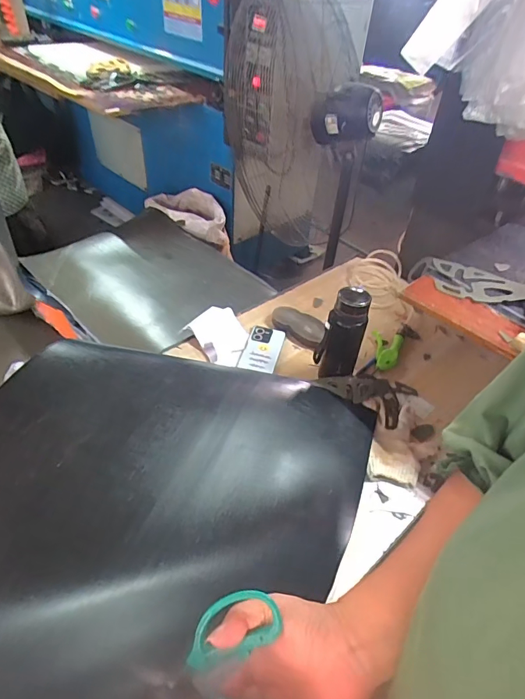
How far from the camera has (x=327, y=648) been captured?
30.9 cm

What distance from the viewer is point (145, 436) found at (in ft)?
2.242

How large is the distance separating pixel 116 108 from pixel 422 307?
1576 millimetres

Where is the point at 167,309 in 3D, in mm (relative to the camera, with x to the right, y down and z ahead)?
(-315, -134, 1439)

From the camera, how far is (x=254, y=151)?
174.9 cm

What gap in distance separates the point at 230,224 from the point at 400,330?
1383mm

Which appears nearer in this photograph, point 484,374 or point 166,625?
point 166,625

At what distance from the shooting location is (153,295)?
1471 mm

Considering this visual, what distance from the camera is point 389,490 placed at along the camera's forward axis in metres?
0.763

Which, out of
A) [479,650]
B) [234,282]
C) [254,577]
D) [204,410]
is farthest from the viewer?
[234,282]

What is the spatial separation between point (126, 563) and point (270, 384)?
0.426 meters

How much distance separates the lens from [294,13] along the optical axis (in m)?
1.464

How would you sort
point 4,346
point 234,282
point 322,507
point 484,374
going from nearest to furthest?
point 322,507 → point 484,374 → point 234,282 → point 4,346

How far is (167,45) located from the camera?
2106 millimetres

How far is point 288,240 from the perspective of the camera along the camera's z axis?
155.7cm

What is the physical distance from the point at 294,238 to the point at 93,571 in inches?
50.52

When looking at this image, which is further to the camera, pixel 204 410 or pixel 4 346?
pixel 4 346

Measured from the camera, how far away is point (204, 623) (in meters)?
0.330

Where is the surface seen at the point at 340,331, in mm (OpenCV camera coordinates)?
(153, -35, 849)

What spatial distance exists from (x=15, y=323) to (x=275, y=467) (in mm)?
1606

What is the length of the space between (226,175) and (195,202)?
215 millimetres

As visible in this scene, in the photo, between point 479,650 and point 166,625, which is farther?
point 166,625

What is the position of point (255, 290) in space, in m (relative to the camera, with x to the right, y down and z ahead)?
(-0.026, -0.210, 1.546)
